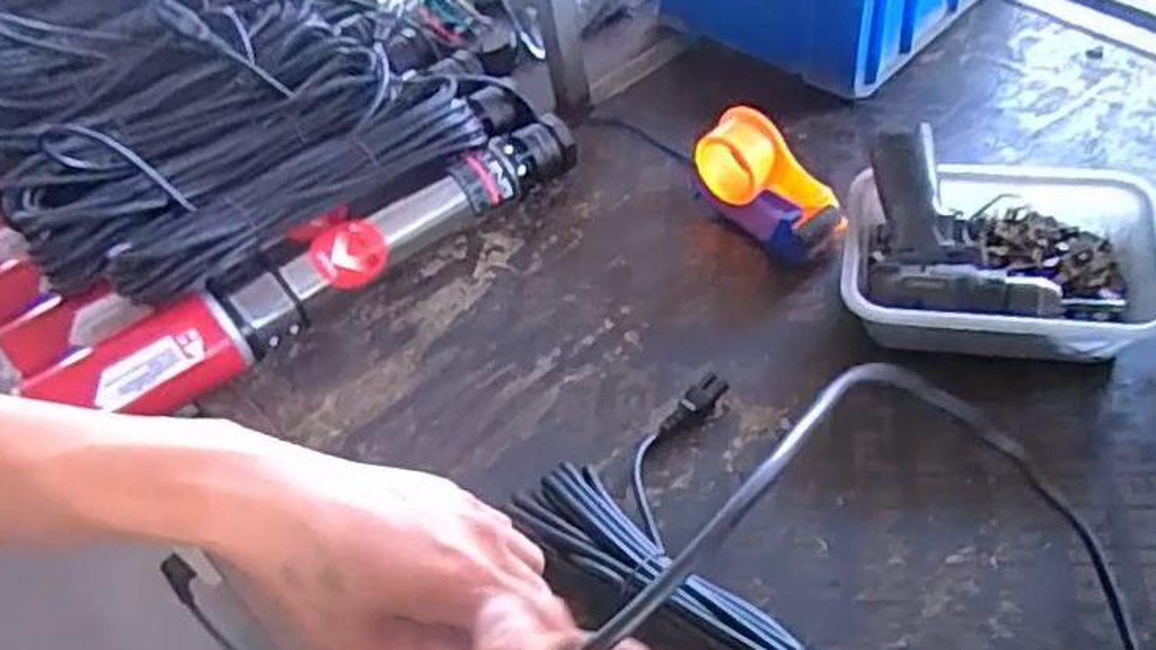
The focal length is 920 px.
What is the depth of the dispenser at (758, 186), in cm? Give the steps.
Opposite edges: (705, 131), (824, 250)
Actual span ≈ 15.3 cm
Span in the image = √((824 − 705)² + (250 − 131)²) = 168 px
Depth = focal length × actual span / span in the image = 920 × 15.3 / 168 = 83.8 cm
